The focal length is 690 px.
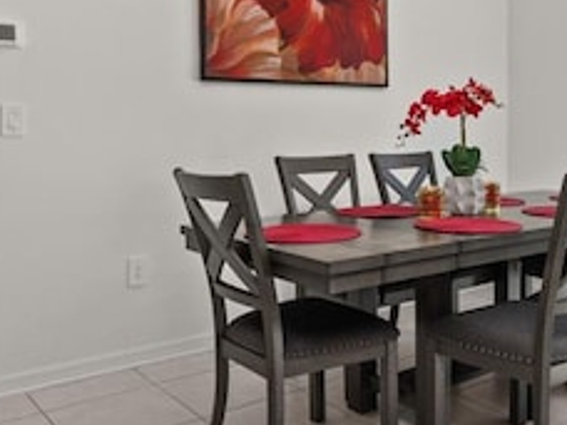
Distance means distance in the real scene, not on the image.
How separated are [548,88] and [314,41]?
177 centimetres

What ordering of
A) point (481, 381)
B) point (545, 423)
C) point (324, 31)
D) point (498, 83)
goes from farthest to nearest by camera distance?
point (498, 83) > point (324, 31) > point (481, 381) > point (545, 423)

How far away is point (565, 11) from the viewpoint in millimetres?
4285

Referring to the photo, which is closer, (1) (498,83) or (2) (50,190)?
(2) (50,190)

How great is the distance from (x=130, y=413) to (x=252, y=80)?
169 cm

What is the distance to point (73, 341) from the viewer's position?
10.6 feet

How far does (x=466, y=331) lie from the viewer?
2.18 meters

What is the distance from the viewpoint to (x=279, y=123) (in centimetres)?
372

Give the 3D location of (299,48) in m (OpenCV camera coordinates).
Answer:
(0.10, -0.91, 3.70)

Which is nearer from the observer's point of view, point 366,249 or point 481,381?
point 366,249

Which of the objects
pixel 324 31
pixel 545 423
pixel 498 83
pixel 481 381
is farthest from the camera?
pixel 498 83

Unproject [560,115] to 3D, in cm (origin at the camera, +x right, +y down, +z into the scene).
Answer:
(187, -65, 439)

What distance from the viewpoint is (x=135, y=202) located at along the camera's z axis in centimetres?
332

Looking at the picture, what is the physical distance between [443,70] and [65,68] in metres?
2.41

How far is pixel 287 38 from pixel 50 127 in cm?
129

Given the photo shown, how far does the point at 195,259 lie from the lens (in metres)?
3.50

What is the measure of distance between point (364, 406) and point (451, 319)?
24.7 inches

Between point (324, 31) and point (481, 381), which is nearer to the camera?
point (481, 381)

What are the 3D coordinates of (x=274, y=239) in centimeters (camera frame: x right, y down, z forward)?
(-2, 8, 220)

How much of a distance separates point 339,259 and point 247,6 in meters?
2.03

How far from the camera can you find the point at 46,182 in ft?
10.2

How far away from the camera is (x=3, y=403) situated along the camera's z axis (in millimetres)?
3019

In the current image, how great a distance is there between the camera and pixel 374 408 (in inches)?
108
